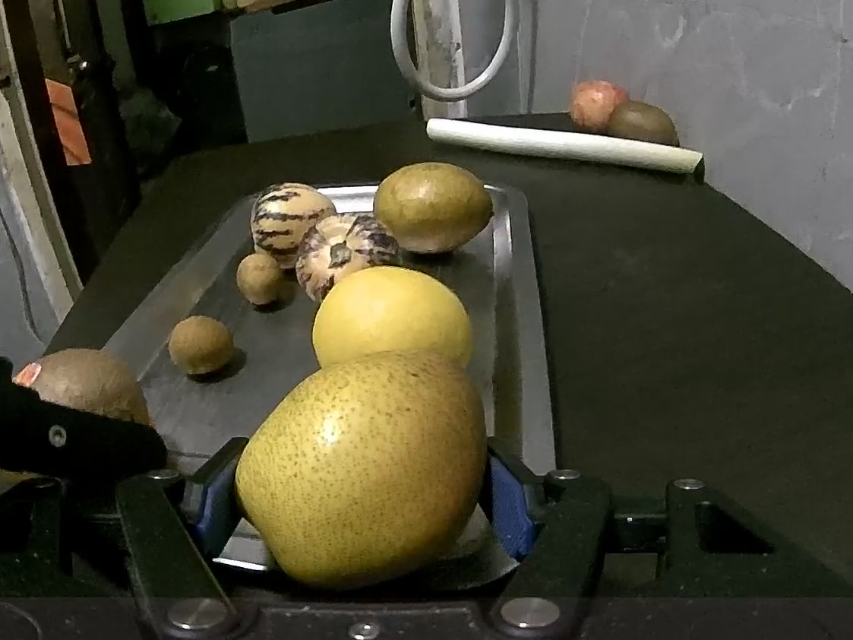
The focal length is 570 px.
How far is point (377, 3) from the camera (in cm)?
107.9
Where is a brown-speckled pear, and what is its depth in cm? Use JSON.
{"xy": [360, 476], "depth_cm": 10.4}
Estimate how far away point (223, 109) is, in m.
1.642
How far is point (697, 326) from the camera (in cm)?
24.7
